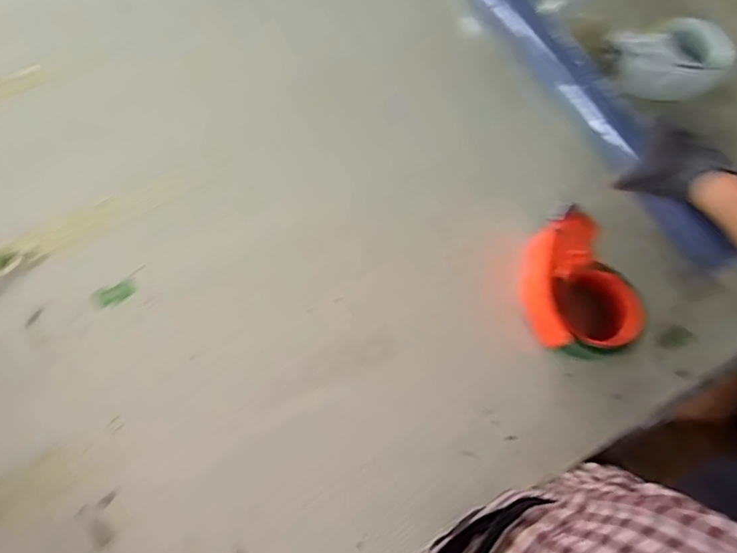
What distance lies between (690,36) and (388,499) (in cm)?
64.0

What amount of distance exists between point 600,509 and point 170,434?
374mm

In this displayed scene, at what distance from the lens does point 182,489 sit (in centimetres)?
51.6

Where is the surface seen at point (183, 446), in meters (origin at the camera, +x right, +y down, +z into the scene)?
(-0.185, 0.165, 0.524)

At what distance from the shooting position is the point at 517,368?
0.603 m

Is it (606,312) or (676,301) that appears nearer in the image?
(606,312)

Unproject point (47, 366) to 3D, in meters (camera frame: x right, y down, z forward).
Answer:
(-0.331, 0.092, 0.521)

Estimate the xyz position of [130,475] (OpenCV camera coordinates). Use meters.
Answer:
(-0.233, 0.190, 0.511)

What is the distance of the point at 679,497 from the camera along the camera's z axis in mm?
319

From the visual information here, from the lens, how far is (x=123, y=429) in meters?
0.517

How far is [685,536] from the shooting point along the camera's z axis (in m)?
0.295

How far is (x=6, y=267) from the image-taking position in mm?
544

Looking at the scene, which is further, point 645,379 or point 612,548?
point 645,379

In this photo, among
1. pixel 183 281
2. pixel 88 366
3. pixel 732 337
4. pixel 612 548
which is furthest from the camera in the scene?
pixel 732 337

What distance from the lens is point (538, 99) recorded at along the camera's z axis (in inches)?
26.96

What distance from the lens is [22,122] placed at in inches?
23.23

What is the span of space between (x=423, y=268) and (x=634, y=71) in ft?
1.202

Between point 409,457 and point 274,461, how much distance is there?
133mm

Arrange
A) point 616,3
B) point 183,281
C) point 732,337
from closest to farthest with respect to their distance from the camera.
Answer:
point 183,281
point 732,337
point 616,3

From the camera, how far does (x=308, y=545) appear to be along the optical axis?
52.4 cm

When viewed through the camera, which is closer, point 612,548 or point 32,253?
point 612,548

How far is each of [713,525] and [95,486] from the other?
1.586 ft

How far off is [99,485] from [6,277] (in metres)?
0.243
